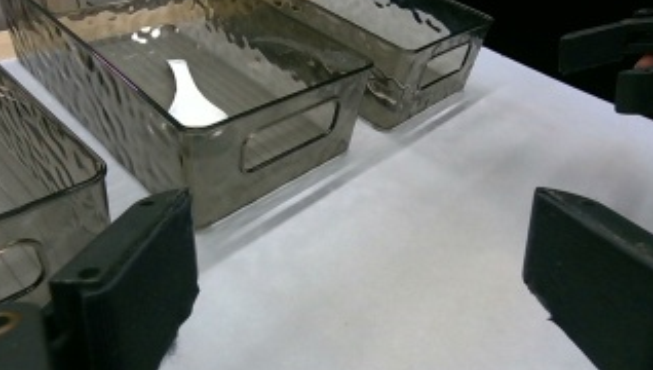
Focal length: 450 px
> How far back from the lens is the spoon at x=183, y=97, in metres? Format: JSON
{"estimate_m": 0.345}
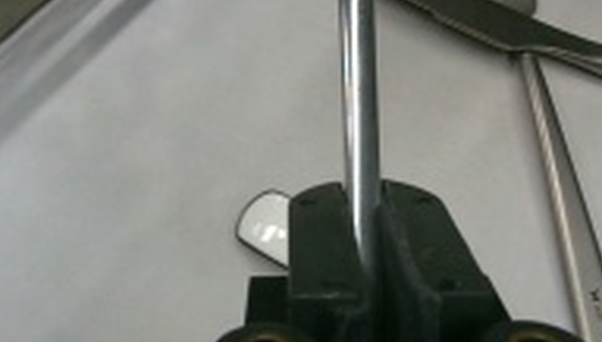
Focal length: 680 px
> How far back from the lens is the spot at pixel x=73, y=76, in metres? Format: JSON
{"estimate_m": 0.207}
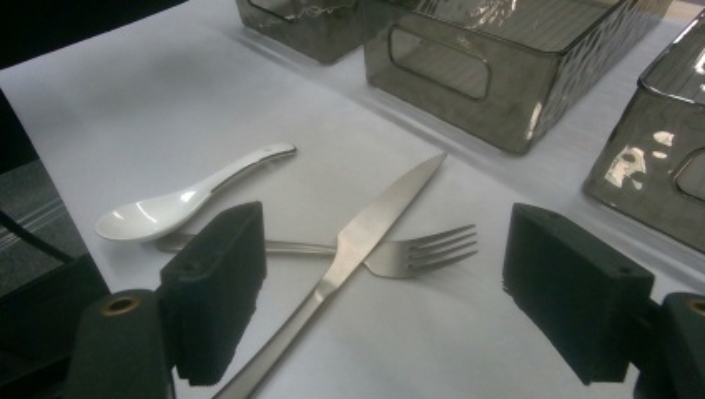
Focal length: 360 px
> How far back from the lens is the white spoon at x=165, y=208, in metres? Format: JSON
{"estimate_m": 0.229}
